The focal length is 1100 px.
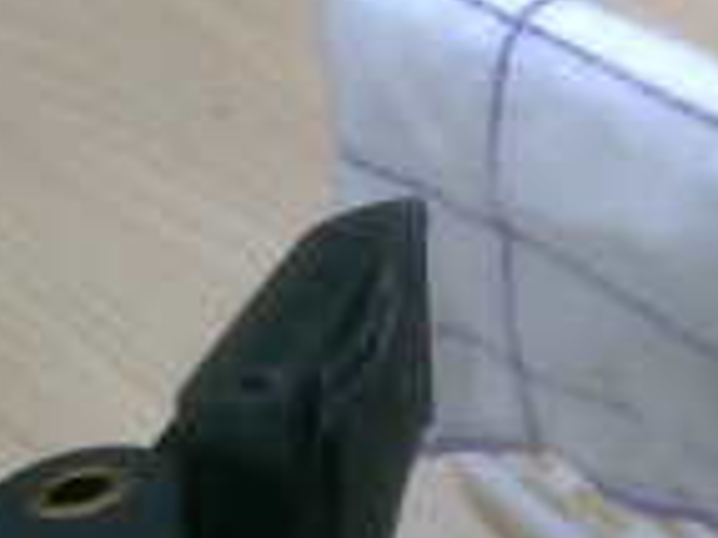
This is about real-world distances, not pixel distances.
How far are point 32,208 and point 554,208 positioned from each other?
325 millimetres

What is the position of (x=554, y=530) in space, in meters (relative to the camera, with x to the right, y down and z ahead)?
(0.056, 0.075, 0.314)

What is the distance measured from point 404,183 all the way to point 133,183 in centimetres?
26.6

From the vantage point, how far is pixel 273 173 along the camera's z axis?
1.497ft

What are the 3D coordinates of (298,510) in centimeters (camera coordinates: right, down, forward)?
(-0.3, 1.5, 7.3)

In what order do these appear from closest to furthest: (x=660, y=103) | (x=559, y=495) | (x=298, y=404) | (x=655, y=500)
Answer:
1. (x=298, y=404)
2. (x=660, y=103)
3. (x=655, y=500)
4. (x=559, y=495)

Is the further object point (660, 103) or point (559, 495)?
point (559, 495)

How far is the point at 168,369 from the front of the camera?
1.354 ft

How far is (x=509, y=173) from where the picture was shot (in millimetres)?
197

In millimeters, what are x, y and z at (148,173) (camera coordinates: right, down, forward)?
(-82, -39, 473)

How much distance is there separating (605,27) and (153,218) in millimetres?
304

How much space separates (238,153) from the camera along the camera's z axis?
0.467 m

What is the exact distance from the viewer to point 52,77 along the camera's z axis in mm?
522

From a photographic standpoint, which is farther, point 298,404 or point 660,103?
point 660,103

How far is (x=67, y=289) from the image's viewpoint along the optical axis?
1.465ft

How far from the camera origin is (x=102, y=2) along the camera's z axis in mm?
547

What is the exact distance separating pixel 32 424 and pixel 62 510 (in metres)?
0.359

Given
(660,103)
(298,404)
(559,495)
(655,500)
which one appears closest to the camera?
(298,404)

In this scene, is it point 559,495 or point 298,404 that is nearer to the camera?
point 298,404

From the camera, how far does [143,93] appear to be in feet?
1.649

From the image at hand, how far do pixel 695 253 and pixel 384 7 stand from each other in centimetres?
7.5

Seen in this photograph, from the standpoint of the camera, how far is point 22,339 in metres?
0.438

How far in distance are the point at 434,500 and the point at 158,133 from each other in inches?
8.33
